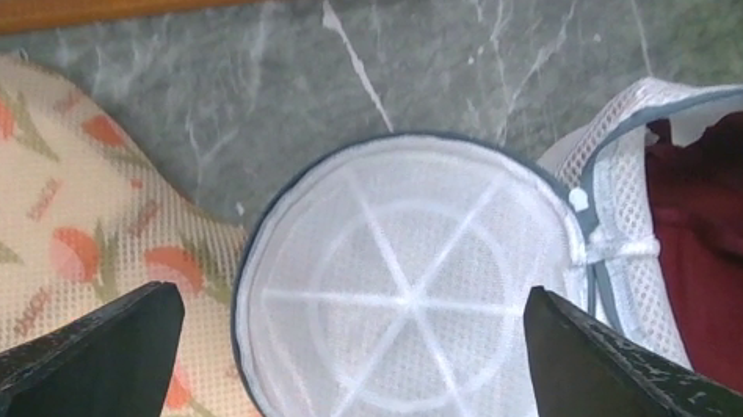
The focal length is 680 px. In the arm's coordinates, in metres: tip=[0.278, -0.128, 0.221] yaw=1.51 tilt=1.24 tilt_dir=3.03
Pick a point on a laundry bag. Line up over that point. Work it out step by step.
Laundry bag: pixel (391, 311)
Where the gripper would land: (310, 376)
Gap right in the image ~ 0.031 m
Gap up in the image ~ 0.027 m
Image right, in the arm's axes = (cos(yaw), sin(yaw)) = (cos(1.51), sin(1.51)) = (0.061, 0.998)
Image up, in the arm's axes = (-sin(yaw), cos(yaw)) = (-0.998, 0.061)
Move = gap right * image right + gap up * image up = 0.031 * (0.061, 0.998) + 0.027 * (-0.998, 0.061) = (-0.025, 0.033) m
Goal = tip + move = (0.278, -0.128) + (-0.025, 0.033) = (0.253, -0.095) m
Length of the move = sqrt((-0.025)**2 + 0.033**2) = 0.041 m
Already lined up (within 0.02 m)? 0.041 >= 0.02, so no
